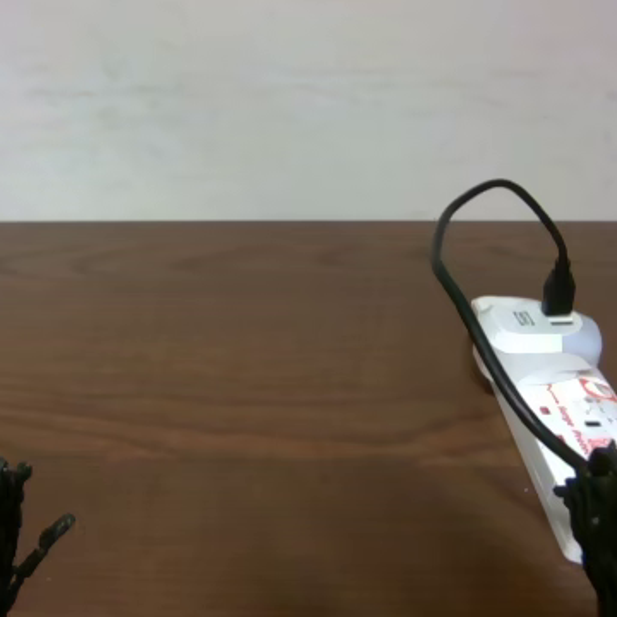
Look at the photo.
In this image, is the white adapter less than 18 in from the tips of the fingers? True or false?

true

